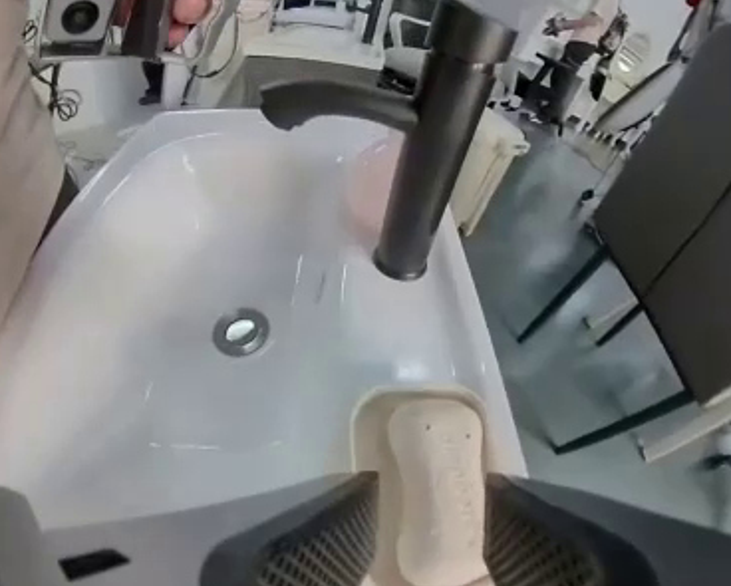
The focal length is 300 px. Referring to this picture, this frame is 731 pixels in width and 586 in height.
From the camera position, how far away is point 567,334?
815 millimetres

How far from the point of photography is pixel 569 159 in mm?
1888

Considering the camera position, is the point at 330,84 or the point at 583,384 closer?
the point at 330,84

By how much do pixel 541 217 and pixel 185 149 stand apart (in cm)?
137.9

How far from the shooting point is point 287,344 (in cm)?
31.2

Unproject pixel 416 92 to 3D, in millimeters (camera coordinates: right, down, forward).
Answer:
(23, -109, 147)

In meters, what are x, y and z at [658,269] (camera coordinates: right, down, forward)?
(0.421, -0.049, 0.312)

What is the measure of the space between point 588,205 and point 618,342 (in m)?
1.038

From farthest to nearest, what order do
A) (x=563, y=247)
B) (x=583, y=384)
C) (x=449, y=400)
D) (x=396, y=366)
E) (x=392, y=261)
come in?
(x=563, y=247)
(x=583, y=384)
(x=392, y=261)
(x=396, y=366)
(x=449, y=400)

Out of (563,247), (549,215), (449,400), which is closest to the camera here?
(449,400)

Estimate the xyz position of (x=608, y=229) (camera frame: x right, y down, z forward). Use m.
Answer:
(0.421, -0.126, 0.420)

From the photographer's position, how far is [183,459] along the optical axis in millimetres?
236

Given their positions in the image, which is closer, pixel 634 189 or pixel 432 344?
pixel 432 344

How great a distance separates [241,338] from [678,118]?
0.620 meters

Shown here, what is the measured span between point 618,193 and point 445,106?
457mm

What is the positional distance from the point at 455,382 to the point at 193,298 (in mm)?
298

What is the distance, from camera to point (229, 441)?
24.9 centimetres

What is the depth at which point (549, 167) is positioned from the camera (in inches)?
65.75

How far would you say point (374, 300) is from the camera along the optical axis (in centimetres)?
22.1

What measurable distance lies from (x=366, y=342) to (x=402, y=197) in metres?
0.098

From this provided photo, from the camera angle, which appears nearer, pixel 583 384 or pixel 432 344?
pixel 432 344

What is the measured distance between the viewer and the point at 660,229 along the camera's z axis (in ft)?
0.995

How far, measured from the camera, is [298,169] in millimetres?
367
